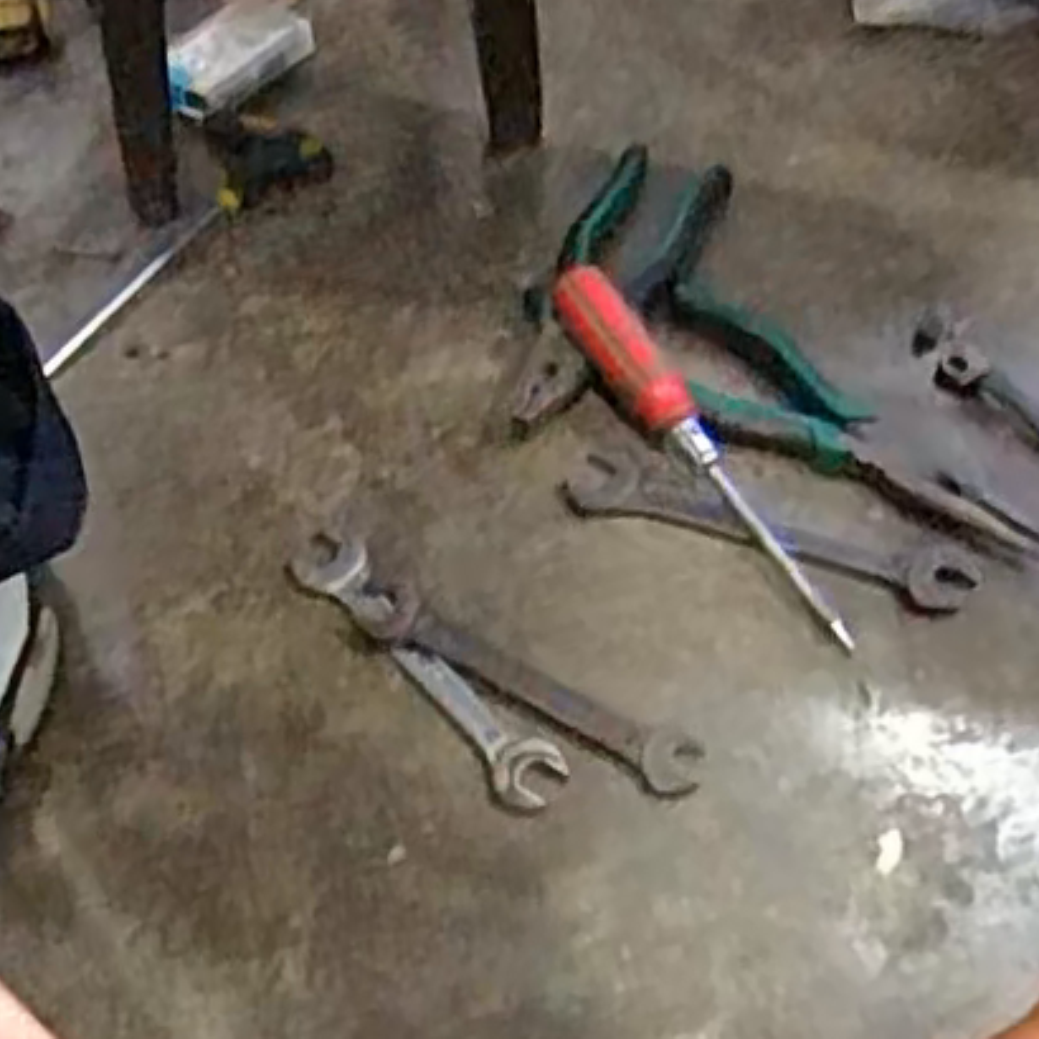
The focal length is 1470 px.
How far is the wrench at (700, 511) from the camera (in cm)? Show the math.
Edges: (564, 479), (972, 592)
Real size across the line of sight ≈ 17.0 cm
Apparent size = √((972 - 564)² + (592 - 479)²) = 423 px
Distance = focal length × real size / apparent size = 1470 × 17.0 / 423 = 59.1 cm
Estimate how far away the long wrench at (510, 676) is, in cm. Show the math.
Edges: (291, 558), (688, 795)
Real size across the line of sight ≈ 17.7 cm
Apparent size = √((688 - 291)² + (795 - 558)²) = 462 px
Distance = focal length × real size / apparent size = 1470 × 17.7 / 462 = 56.3 cm
